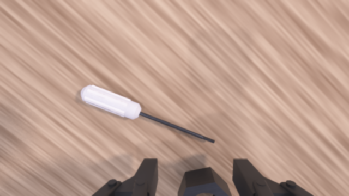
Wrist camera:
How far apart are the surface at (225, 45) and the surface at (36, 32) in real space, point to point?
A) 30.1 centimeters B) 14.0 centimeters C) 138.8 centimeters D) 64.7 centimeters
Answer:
B)
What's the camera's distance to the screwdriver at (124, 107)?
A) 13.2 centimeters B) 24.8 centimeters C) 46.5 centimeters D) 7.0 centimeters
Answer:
A)
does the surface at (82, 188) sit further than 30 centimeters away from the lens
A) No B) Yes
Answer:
A)
